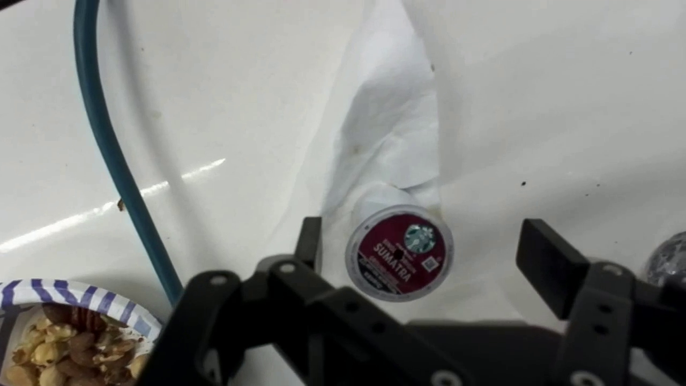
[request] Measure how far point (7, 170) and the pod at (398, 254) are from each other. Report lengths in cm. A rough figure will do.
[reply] 21cm
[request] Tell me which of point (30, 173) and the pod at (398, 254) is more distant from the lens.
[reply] point (30, 173)
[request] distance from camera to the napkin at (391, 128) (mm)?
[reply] 186mm
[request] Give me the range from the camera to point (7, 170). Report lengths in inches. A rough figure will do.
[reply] 8in
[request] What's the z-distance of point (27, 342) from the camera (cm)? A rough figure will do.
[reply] 23cm
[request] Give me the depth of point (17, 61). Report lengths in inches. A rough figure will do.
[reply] 8in
